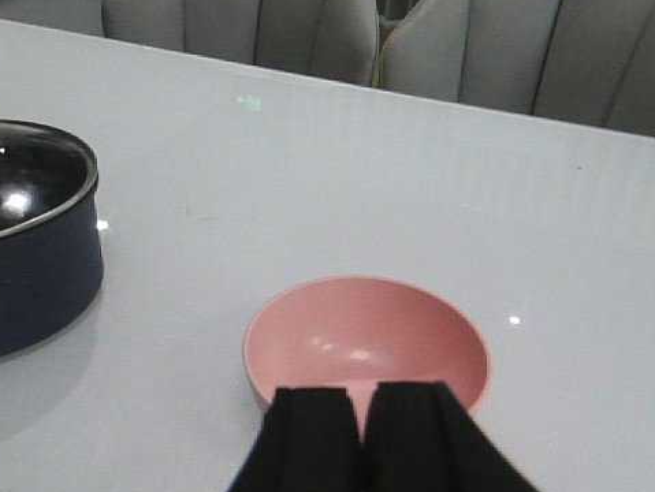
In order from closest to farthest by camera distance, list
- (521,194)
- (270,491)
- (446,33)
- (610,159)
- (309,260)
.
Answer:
1. (270,491)
2. (309,260)
3. (521,194)
4. (610,159)
5. (446,33)

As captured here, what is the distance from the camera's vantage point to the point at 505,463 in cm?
9.2

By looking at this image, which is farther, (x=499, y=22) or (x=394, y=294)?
(x=499, y=22)

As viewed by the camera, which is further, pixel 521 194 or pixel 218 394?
pixel 521 194

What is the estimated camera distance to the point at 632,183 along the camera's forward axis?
0.694 meters

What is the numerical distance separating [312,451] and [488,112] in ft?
2.621

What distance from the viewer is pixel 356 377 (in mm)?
417

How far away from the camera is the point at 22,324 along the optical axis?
41.8 cm

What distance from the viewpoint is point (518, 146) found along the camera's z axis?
75.9 centimetres

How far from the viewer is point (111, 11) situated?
44.94 inches

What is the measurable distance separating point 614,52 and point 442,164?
0.485 meters

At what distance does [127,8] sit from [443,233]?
2.634 ft

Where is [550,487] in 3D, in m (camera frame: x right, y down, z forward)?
(0.123, 0.133, 0.368)

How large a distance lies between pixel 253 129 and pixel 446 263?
30.9cm

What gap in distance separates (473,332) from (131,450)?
0.660 ft

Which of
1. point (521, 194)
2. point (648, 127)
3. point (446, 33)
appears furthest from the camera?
point (446, 33)

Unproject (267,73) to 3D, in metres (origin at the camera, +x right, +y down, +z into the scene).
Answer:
(-0.081, -0.233, 0.916)

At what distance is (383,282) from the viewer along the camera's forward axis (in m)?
0.420

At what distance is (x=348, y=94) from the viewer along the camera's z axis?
2.838ft

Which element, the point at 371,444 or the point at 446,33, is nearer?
the point at 371,444

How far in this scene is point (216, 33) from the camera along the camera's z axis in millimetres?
1209

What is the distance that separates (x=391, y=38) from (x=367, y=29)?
0.138ft

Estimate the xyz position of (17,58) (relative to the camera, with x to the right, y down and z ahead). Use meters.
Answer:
(-0.405, -0.245, 0.901)
